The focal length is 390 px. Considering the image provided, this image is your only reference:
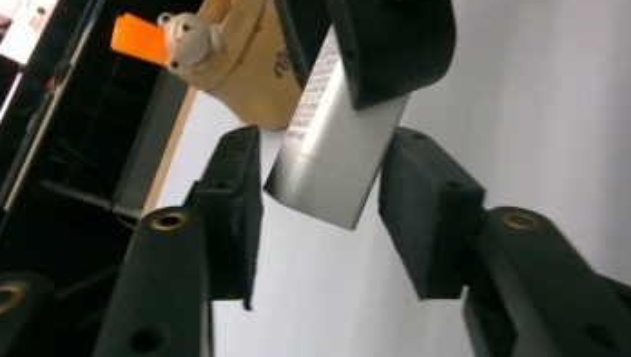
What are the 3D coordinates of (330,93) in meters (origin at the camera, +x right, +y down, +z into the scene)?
(0.003, -0.018, 0.085)

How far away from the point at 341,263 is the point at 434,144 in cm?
12.0

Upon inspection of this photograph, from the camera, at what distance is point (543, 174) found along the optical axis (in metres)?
0.146

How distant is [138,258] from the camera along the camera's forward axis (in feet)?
0.212

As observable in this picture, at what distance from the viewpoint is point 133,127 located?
2010 mm

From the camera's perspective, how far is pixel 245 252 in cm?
8.5

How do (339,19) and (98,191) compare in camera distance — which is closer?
(339,19)

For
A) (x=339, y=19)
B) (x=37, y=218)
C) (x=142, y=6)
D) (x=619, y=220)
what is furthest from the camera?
(x=142, y=6)

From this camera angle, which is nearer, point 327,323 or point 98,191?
point 327,323

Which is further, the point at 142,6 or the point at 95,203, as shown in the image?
the point at 142,6

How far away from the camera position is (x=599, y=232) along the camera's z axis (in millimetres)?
128

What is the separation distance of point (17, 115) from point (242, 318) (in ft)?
5.376

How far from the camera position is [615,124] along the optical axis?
135 millimetres

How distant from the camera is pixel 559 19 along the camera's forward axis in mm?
163

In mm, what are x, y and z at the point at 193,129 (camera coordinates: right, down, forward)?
(-134, -53, 422)

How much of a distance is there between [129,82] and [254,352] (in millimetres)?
2102

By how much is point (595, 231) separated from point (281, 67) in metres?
0.187

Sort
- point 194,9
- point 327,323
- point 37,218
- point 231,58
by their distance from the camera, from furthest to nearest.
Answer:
1. point 194,9
2. point 37,218
3. point 231,58
4. point 327,323

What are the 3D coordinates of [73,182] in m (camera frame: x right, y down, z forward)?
(-1.120, 0.017, 1.752)

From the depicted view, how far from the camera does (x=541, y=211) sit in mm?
142

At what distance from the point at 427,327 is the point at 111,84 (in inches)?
84.69

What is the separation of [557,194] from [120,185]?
177.3 centimetres

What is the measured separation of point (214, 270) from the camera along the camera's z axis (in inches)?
3.29
